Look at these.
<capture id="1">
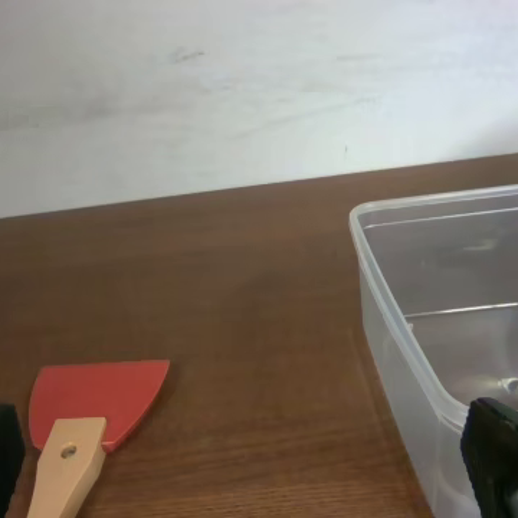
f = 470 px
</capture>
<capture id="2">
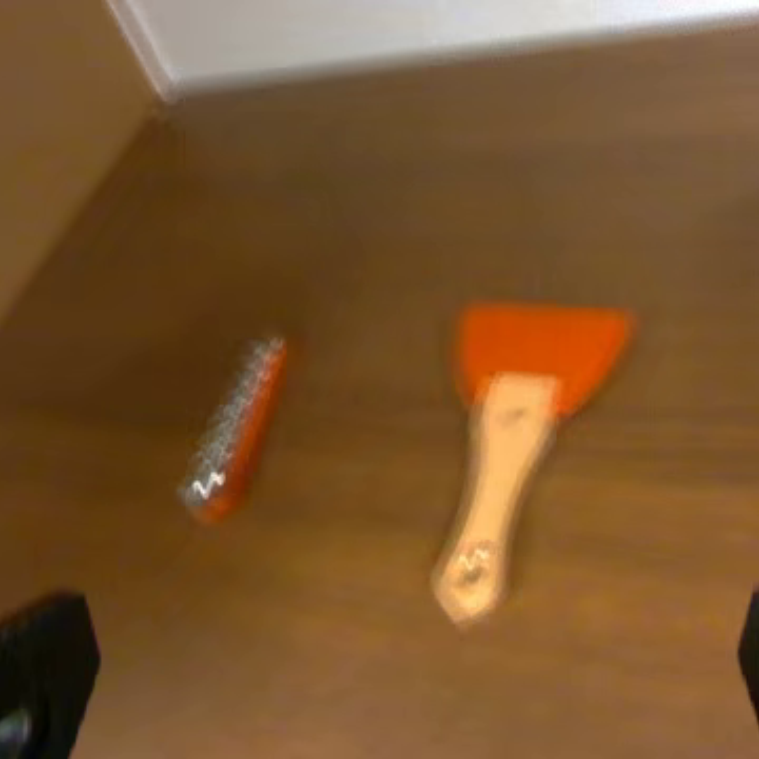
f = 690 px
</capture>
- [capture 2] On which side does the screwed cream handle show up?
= right
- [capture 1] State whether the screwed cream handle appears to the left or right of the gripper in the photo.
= left
